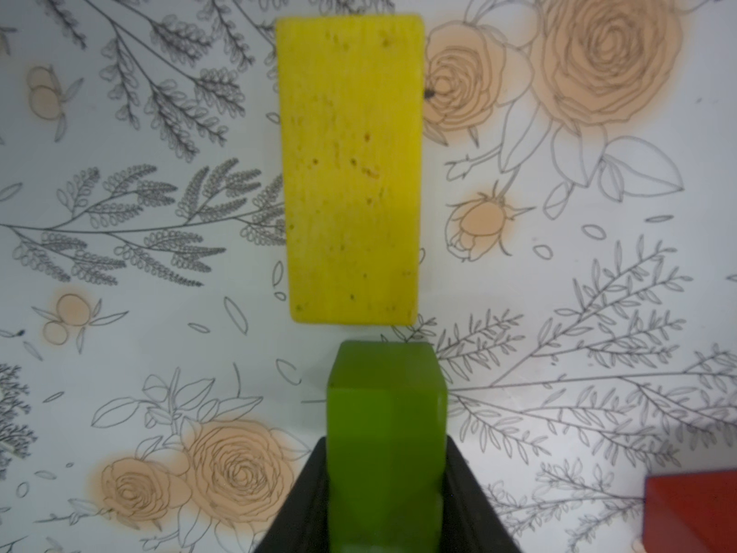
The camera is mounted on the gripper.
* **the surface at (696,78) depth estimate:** 8 centimeters
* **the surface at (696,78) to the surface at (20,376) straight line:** 23 centimeters
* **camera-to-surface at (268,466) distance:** 12 centimeters
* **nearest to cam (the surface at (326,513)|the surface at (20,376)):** the surface at (326,513)
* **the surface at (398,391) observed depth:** 7 centimeters
